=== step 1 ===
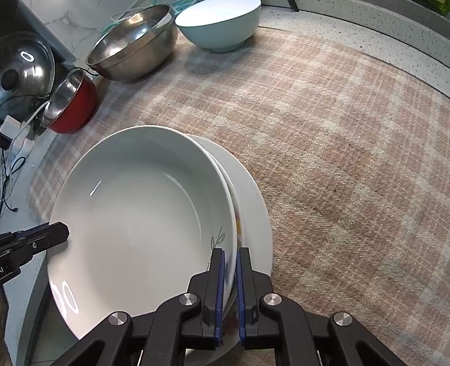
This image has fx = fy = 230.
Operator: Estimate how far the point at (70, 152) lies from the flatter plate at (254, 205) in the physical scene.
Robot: 30.9 centimeters
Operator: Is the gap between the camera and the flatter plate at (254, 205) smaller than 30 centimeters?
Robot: Yes
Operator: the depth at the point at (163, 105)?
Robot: 25.4 centimeters
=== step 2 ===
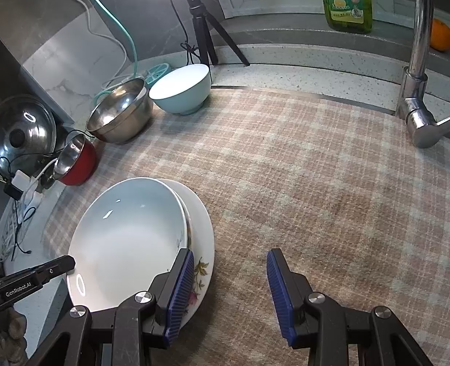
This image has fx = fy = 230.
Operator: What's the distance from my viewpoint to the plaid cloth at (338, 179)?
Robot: 22.7 centimeters
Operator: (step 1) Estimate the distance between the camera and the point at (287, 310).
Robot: 6.7 centimeters
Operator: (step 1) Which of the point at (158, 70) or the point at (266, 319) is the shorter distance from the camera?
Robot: The point at (266, 319)
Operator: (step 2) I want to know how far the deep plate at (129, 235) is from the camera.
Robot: 25.3 centimeters
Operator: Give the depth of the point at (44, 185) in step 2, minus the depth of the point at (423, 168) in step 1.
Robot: 39.8 centimeters
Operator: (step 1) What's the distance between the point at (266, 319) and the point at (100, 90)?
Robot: 40.5 centimeters
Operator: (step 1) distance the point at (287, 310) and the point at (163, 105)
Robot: 25.0 centimeters
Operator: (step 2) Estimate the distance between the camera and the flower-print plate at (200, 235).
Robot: 21.6 centimeters
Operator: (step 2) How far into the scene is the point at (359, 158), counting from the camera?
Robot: 23.1 centimeters
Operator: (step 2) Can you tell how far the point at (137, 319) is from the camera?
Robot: 6.3 centimeters
